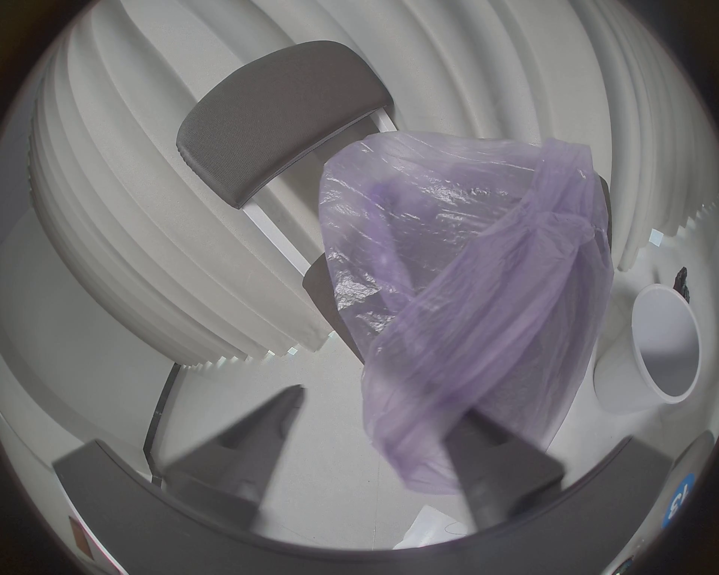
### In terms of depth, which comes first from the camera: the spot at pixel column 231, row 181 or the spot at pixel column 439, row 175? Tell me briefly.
The spot at pixel column 439, row 175.

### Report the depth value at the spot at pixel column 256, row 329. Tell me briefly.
Somewhere near 75.3 centimetres.

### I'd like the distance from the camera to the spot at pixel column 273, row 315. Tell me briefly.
65.3 centimetres or so.

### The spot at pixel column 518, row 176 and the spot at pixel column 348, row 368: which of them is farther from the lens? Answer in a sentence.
The spot at pixel column 348, row 368 is further away.

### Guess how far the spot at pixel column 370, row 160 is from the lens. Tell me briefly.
19.9 centimetres from the camera.

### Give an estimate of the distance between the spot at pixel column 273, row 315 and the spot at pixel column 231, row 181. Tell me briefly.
Looks like 49.9 centimetres.

